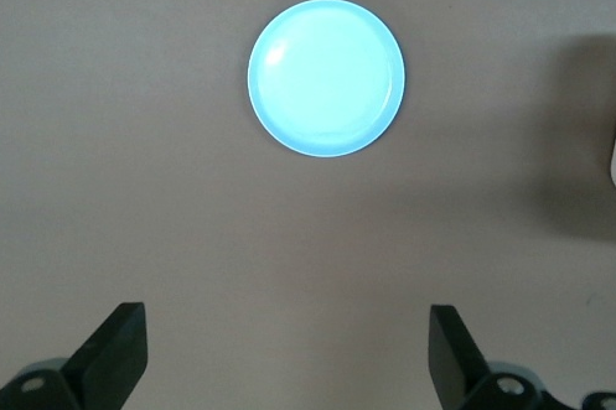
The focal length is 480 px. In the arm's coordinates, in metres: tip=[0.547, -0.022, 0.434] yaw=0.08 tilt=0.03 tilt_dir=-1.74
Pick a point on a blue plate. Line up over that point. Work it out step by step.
Blue plate: at (326, 69)
Where the gripper would land: (312, 160)
Gap right in the image: about 0.020 m
Gap up in the image: about 0.110 m
Image right, in the arm's axes = (cos(yaw), sin(yaw)) = (cos(0.08), sin(0.08)) = (0.997, 0.080)
Image up, in the arm's axes = (-sin(yaw), cos(yaw)) = (-0.080, 0.997)
Move = gap right * image right + gap up * image up = 0.020 * (0.997, 0.080) + 0.110 * (-0.080, 0.997) = (0.011, 0.111) m
Target = tip + move = (0.547, -0.022) + (0.011, 0.111) = (0.558, 0.089) m
Length of the move = sqrt(0.011^2 + 0.111^2) = 0.112 m
Lined up before moving (within 0.02 m)? 0.112 >= 0.02, so no
